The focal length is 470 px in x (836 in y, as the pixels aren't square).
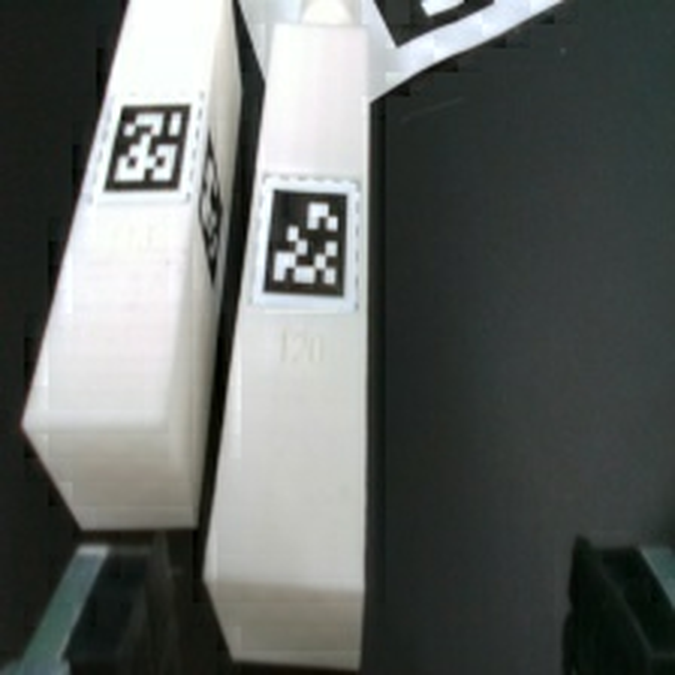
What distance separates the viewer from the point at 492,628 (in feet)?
0.383

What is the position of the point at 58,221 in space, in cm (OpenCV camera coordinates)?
(-9.8, -2.1, 16.5)

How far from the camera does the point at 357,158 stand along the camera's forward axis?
0.429 feet

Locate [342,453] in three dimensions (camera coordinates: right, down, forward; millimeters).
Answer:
(0, 14, 100)

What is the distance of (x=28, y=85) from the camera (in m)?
0.189

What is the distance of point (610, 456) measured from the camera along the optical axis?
13.2cm

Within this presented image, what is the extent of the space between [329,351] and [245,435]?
2.2cm

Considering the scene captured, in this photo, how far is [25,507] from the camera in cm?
12.9

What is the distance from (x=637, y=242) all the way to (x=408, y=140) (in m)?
0.079

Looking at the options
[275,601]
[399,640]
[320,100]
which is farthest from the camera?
[320,100]

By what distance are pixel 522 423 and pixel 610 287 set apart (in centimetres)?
4.4

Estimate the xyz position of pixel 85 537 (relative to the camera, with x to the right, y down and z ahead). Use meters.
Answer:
(-0.067, 0.030, 0.125)

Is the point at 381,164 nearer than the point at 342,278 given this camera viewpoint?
No

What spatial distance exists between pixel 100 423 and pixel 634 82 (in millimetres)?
198

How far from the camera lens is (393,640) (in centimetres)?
11.6

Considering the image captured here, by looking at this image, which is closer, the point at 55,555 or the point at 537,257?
the point at 55,555

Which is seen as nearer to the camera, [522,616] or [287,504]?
[287,504]

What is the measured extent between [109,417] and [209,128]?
0.188 feet

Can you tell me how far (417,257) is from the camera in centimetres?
15.8

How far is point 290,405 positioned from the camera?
0.104 m

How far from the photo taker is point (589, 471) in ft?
0.428

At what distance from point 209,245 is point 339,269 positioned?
4.3 cm

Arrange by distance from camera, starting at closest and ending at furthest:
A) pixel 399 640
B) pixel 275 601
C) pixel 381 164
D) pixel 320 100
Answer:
pixel 275 601 < pixel 399 640 < pixel 320 100 < pixel 381 164
